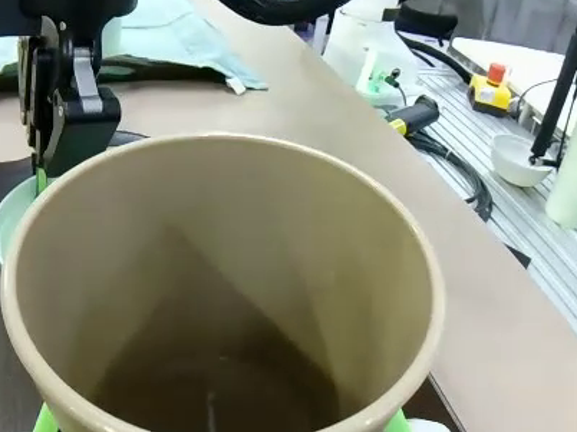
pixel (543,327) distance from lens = 0.338m
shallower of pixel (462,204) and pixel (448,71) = Pixel (462,204)
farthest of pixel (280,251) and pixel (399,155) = Pixel (399,155)
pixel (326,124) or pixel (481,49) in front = Pixel (326,124)
